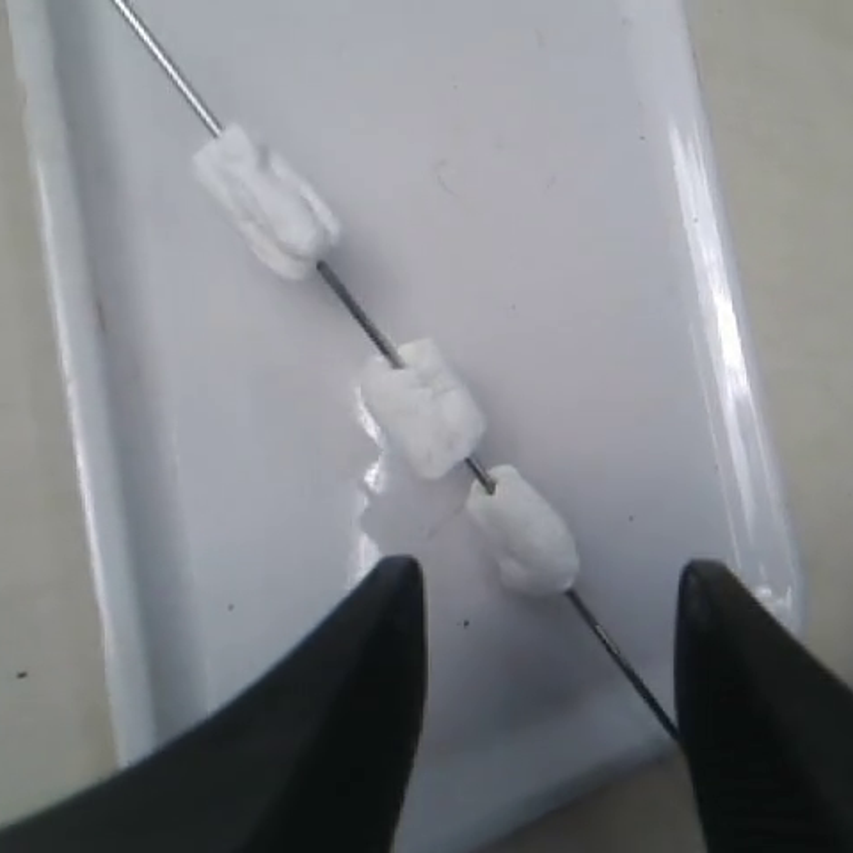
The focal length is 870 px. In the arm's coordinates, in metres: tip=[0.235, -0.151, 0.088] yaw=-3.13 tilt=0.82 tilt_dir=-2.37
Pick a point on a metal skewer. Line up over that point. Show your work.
Metal skewer: at (381, 342)
Spot straight below the gripper: (298, 587)
Gap right in the image: about 0.018 m
Gap up in the image: about 0.057 m
Image right, in the arm's axes = (cos(yaw), sin(yaw)) = (cos(-3.13), sin(-3.13)) = (-1.000, -0.012)
Image up, in the arm's axes = (-sin(yaw), cos(yaw)) = (0.012, -1.000)
Move = gap right * image right + gap up * image up = 0.018 * (-1.000, -0.012) + 0.057 * (0.012, -1.000) = (-0.017, -0.057) m
New position = tip + move = (0.235, -0.151) + (-0.017, -0.057) = (0.218, -0.208) m
Length of the move = sqrt((-0.017)^2 + (-0.057)^2) = 0.059 m
Lined up before moving (within 0.02 m)? 0.059 >= 0.02, so no
